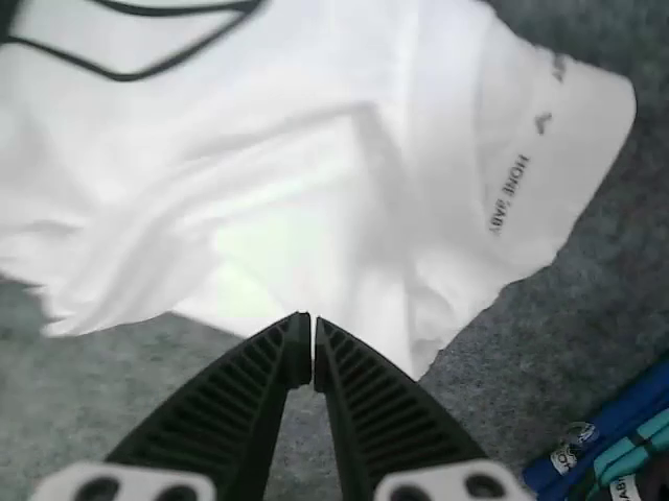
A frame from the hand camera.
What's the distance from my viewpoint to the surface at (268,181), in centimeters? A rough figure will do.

The camera is 15 centimeters from the surface at (268,181).

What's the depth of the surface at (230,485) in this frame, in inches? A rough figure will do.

Around 3 inches.

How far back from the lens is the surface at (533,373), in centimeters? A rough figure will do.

The depth is 19 centimeters.

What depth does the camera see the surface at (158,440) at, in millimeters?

That's 83 millimeters.

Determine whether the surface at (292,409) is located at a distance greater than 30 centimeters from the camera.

no

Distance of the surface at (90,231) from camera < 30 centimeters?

yes

